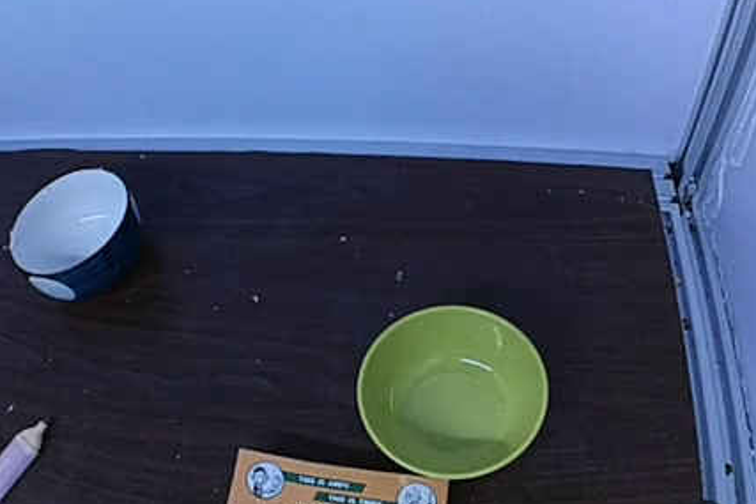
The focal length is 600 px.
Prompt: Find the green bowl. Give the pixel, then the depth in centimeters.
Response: [452, 391], 38.4 cm

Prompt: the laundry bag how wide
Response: no laundry bag in this image

